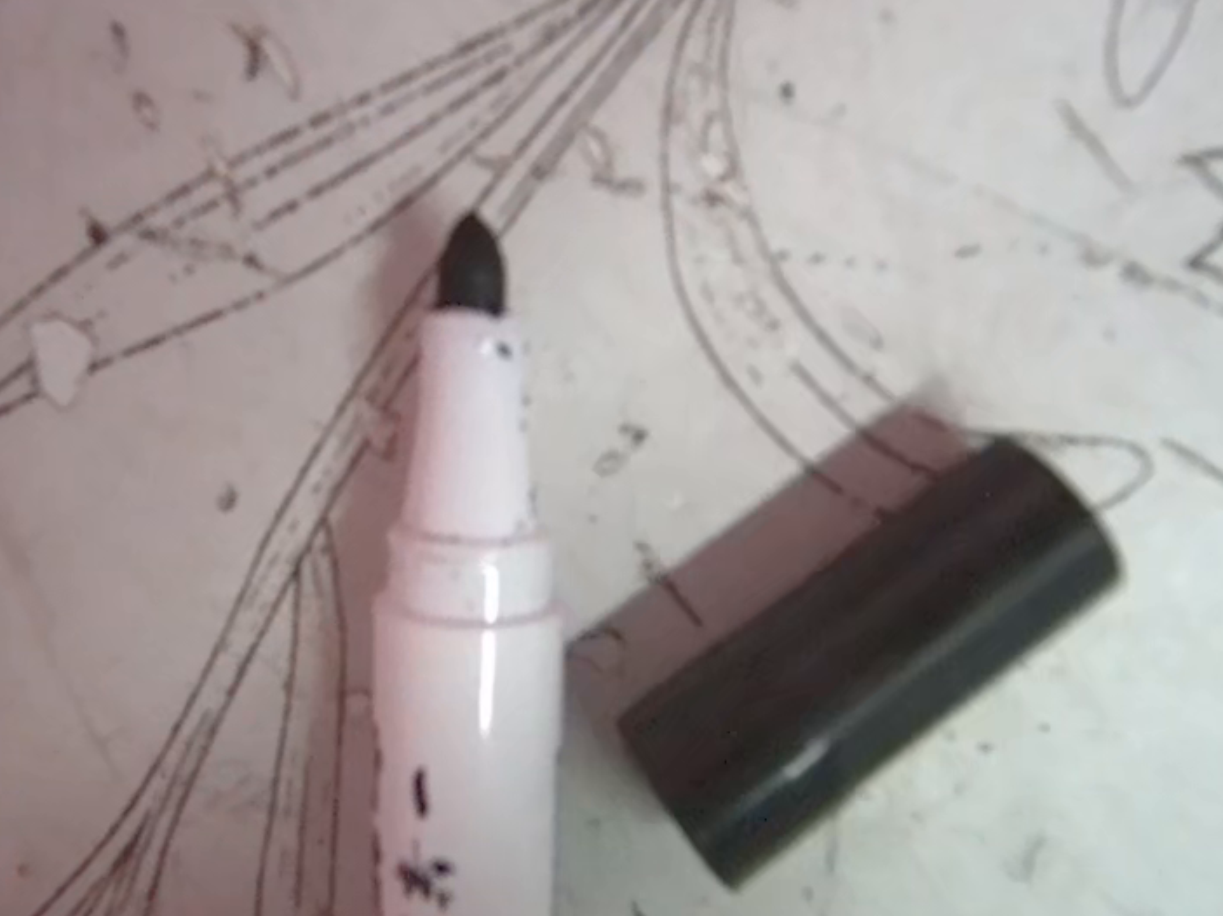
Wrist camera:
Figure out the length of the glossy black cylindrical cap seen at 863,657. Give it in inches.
1.4
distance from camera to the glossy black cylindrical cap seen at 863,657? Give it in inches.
3.3
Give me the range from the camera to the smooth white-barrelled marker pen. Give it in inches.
3.2
